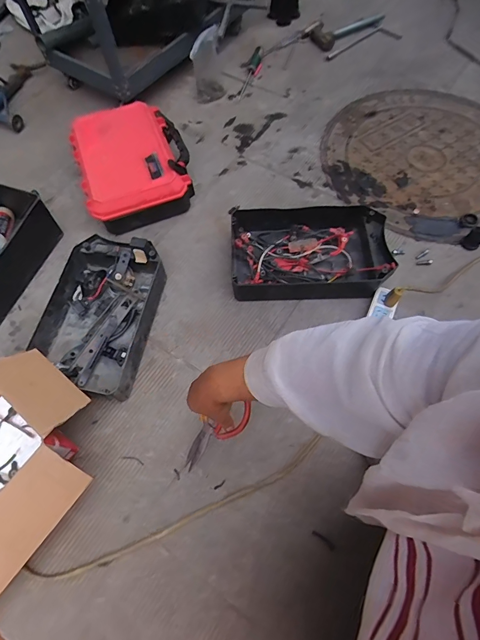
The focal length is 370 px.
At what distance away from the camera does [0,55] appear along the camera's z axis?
140.2 cm

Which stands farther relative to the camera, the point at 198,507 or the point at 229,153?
the point at 229,153

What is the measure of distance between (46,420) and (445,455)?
0.61 m

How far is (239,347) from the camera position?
2.666ft

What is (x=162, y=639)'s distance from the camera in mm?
594

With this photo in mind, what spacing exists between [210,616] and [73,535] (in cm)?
27.8

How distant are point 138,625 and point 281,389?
51.0 centimetres

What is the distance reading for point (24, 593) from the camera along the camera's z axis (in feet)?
2.02

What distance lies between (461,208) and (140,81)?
40.47 inches

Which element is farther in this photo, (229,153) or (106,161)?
(229,153)

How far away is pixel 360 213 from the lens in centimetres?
89.9

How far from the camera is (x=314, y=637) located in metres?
0.59

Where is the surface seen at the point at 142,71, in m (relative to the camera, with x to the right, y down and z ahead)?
(-0.298, -0.765, 1.127)

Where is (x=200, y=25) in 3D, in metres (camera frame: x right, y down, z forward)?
(-0.127, -0.949, 1.182)

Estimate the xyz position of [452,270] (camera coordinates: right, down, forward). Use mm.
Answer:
(529, -122, 911)

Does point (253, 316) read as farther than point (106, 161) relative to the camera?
No

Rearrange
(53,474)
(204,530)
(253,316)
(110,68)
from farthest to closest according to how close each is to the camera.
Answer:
1. (110,68)
2. (253,316)
3. (204,530)
4. (53,474)

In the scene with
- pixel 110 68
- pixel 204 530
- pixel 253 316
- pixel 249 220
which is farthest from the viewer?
pixel 110 68

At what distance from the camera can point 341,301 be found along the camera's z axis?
0.86 meters

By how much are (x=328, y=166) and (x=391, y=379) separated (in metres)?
0.92

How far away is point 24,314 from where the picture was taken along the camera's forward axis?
87.6 centimetres

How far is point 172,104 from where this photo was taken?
1.22 metres

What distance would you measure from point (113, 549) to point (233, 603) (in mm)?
227
